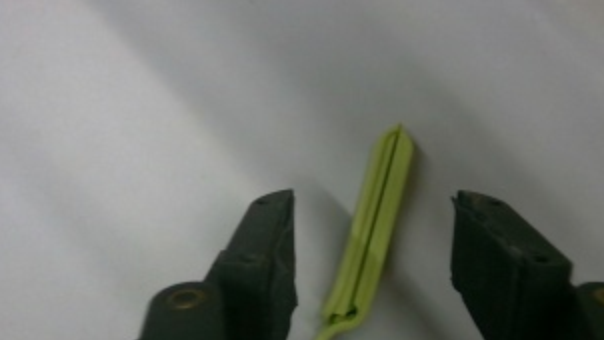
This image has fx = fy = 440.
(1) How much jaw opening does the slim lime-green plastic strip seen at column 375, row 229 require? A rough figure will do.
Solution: The slim lime-green plastic strip seen at column 375, row 229 is approximately 1 cm in width.
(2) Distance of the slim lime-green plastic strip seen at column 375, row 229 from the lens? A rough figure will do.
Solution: The camera sees the slim lime-green plastic strip seen at column 375, row 229 at a depth of 12 cm.
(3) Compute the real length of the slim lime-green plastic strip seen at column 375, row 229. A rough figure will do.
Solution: At its longest, the slim lime-green plastic strip seen at column 375, row 229 measures roughly 6 cm.
